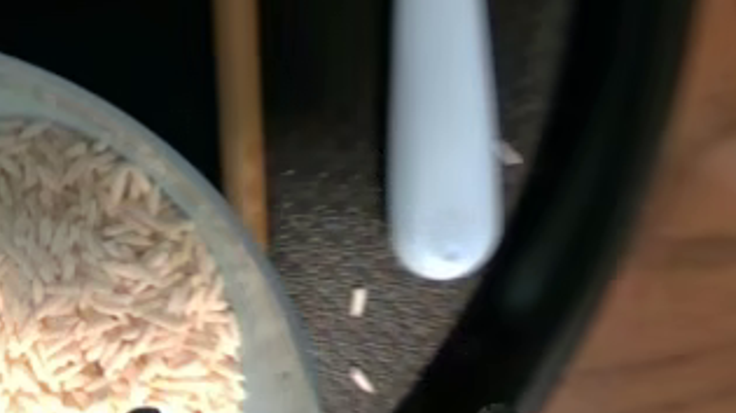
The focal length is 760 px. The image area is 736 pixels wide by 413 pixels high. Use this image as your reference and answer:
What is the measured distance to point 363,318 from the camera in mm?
156

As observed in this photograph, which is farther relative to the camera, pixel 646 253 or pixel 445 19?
pixel 646 253

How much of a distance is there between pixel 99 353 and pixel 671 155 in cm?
12.4

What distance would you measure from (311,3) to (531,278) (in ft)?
0.231

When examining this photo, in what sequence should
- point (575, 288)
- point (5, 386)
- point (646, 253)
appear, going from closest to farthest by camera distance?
point (5, 386)
point (575, 288)
point (646, 253)

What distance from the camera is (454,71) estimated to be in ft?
0.460

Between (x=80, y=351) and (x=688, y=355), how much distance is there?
134 mm

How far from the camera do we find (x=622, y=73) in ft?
0.480

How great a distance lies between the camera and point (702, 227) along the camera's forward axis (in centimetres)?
17.3

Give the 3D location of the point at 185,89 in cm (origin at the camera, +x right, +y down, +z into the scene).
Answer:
(-3.4, -2.2, 13.8)

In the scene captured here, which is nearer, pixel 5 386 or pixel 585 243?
pixel 5 386

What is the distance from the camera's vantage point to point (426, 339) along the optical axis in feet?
0.524

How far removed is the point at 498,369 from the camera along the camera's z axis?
0.157 meters

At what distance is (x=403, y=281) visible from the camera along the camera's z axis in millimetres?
156

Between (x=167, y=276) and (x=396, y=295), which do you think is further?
(x=396, y=295)

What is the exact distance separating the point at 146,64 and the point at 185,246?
3.4 centimetres

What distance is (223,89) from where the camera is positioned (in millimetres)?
139

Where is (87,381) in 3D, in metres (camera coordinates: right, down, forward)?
(-0.049, 0.031, 0.131)

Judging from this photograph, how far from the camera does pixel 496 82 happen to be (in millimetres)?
150

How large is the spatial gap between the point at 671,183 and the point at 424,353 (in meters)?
0.066

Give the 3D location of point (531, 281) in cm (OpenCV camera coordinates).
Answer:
(3.3, 1.5, 15.7)

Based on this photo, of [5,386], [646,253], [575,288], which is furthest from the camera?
[646,253]
